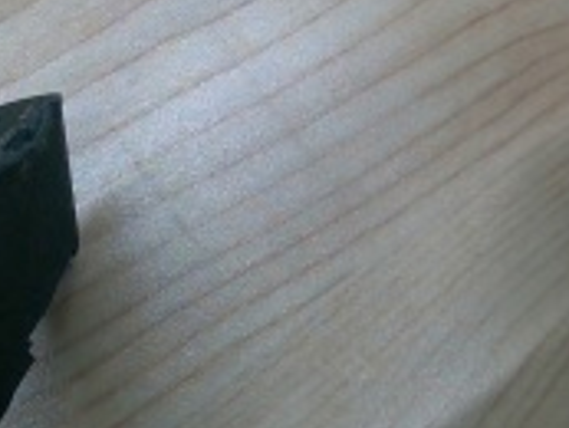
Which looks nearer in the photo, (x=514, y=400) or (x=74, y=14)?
(x=514, y=400)

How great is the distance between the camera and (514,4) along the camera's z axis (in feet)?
0.379

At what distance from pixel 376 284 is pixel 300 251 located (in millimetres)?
11

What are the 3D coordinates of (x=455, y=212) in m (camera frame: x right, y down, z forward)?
(0.025, 0.000, 0.103)

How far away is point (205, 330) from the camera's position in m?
0.097

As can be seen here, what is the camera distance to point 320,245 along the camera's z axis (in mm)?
101

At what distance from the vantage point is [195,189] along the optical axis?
4.11 inches

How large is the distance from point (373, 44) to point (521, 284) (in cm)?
4.3

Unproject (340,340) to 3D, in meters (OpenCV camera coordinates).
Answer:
(0.008, 0.017, 0.097)

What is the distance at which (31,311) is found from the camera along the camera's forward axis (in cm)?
7.9

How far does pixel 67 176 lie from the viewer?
0.089m

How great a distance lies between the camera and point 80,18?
0.376 feet

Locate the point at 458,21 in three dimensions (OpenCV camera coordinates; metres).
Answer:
(0.029, -0.032, 0.114)

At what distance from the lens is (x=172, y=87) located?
4.34 inches

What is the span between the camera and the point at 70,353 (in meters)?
0.096

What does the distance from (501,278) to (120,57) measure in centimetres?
6.7

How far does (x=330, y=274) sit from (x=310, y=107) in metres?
0.026

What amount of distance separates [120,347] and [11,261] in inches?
1.03
